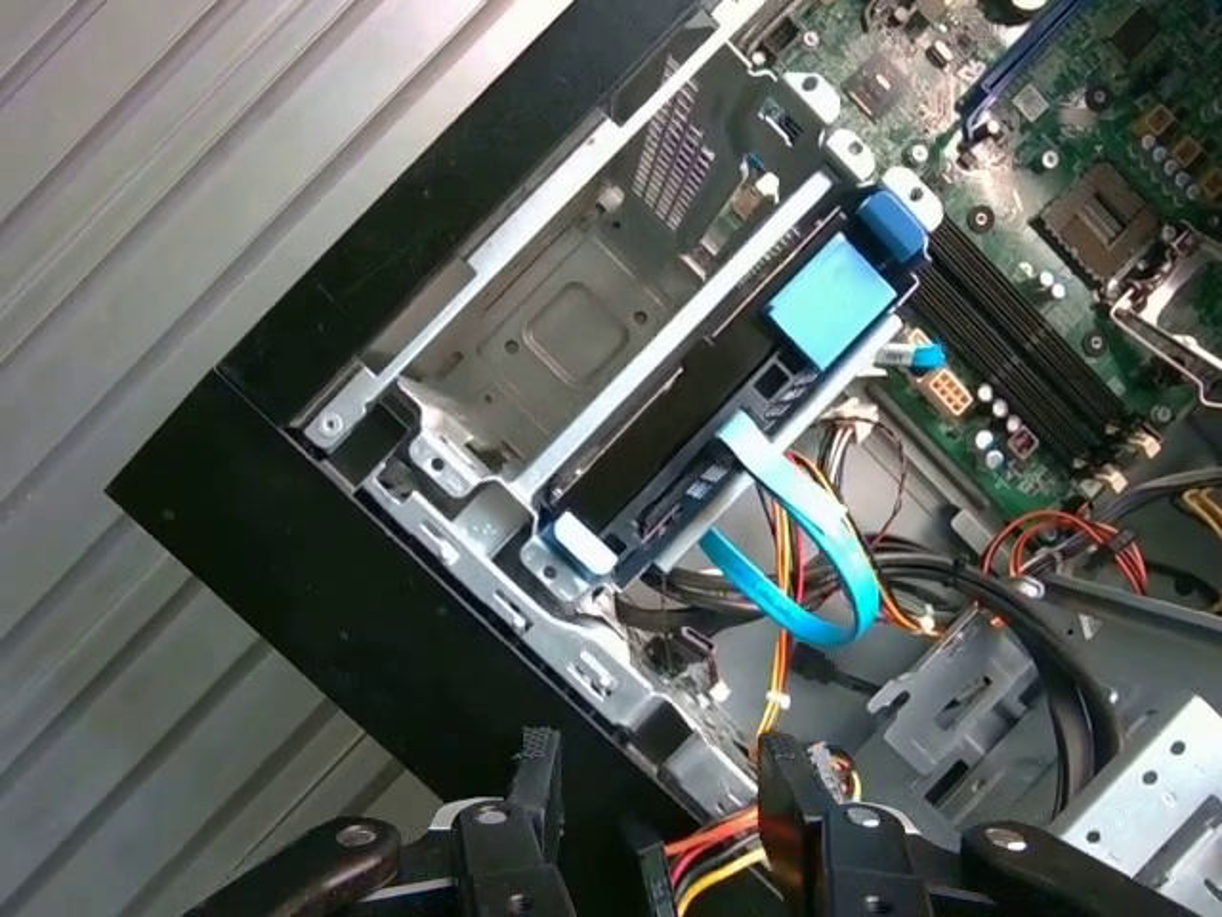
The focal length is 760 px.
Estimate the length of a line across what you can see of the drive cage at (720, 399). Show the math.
True size ≈ 14.1 cm
Opposite edges: (508, 625), (925, 183)
Size in the image = √((925 - 508)² + (625 - 183)²) = 608 px
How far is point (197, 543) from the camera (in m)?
0.156
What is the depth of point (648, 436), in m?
0.181
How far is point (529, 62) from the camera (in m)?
0.156
